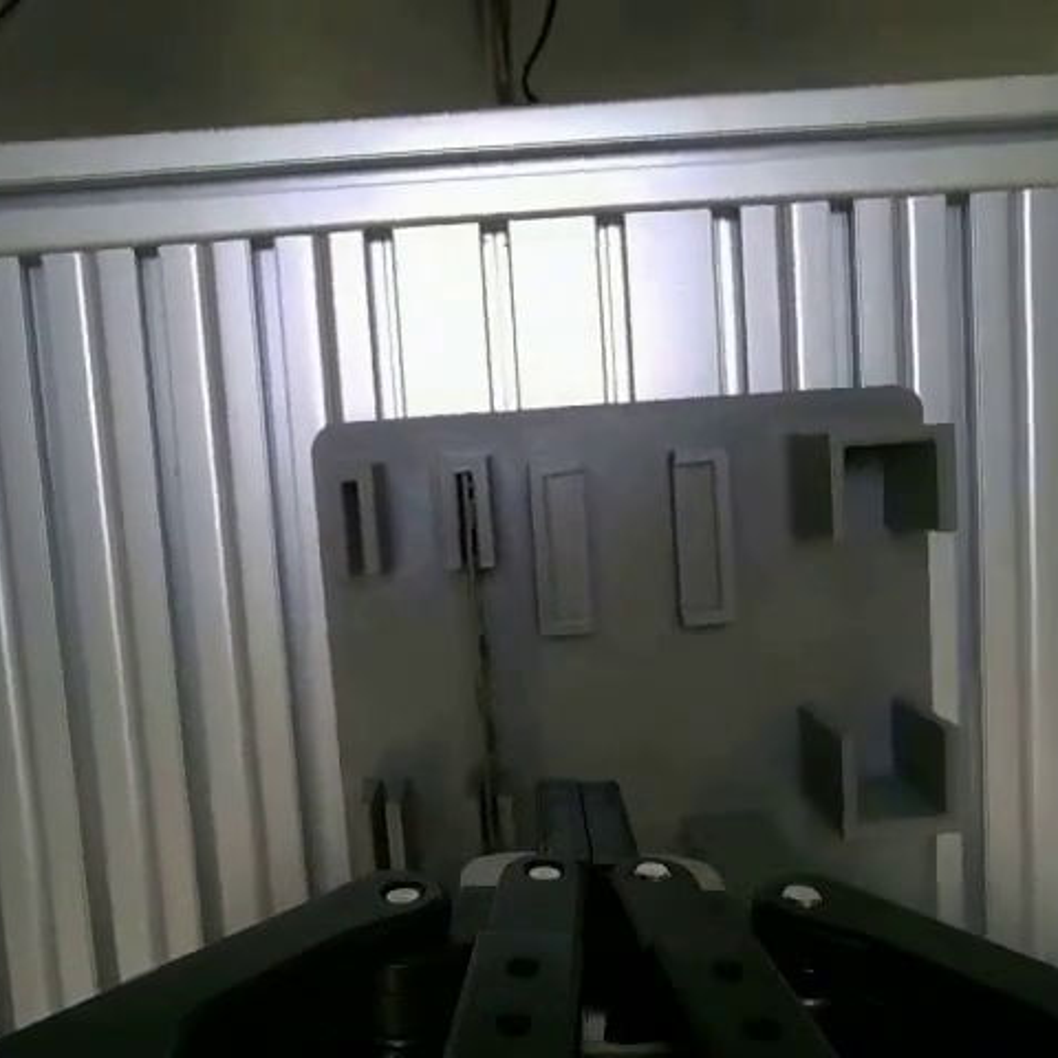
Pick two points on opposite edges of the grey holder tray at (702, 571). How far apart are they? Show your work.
Physical span ≈ 20.6 cm
Edges: (332, 659), (928, 619)
Apparent span = √((928 - 332)² + (659 - 619)²) = 597 px
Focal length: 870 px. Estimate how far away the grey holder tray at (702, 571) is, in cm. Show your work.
Depth = focal length · physical span / apparent span = 870 · 20.6 / 597 = 30.0 cm
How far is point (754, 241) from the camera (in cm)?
29.7
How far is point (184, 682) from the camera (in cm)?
30.7
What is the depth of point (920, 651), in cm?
29.9
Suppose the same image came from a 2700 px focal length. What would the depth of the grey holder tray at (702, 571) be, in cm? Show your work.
Depth = focal length · physical span / apparent span = 2700 · 20.6 / 597 = 93.2 cm
